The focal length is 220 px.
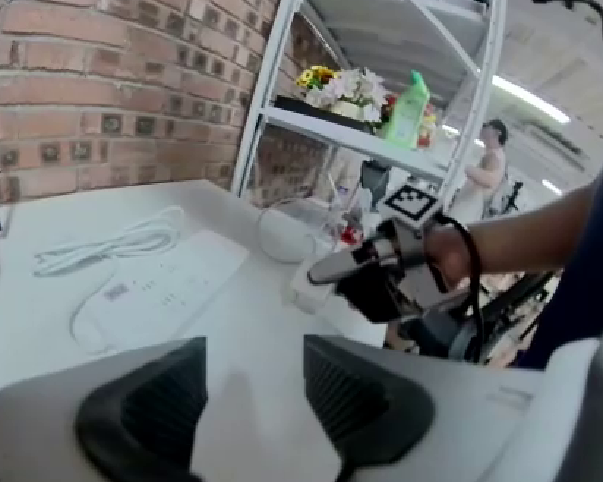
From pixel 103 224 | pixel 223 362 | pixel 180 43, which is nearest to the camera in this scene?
pixel 223 362

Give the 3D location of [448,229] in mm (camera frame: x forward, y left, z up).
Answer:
(255, -178, 12)

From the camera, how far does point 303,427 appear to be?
169mm

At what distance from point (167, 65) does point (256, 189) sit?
0.61 metres

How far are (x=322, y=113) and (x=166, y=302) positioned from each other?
62.9 centimetres

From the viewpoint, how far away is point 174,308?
0.650 ft

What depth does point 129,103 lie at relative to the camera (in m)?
0.32

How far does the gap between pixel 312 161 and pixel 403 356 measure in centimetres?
134.7

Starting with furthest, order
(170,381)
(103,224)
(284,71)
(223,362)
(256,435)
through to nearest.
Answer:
(284,71), (103,224), (223,362), (256,435), (170,381)

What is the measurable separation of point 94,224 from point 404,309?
0.47m

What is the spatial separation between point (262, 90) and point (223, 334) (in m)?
0.67

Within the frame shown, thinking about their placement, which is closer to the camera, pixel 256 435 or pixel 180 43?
pixel 256 435

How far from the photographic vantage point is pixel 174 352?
0.235 feet

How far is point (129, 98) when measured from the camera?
0.31 m

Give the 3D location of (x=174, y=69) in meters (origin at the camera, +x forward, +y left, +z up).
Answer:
(0.363, 0.266, 0.397)

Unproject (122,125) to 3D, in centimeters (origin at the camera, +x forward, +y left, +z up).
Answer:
(32.6, 36.3, 24.9)

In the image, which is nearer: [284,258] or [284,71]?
[284,258]

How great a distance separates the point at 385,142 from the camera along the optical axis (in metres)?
0.52

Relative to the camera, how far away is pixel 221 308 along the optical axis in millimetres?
246

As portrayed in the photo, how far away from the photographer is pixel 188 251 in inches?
10.90

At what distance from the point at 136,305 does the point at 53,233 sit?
0.714 ft

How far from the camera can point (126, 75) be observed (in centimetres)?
27.9

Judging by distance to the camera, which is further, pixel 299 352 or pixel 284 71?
pixel 284 71
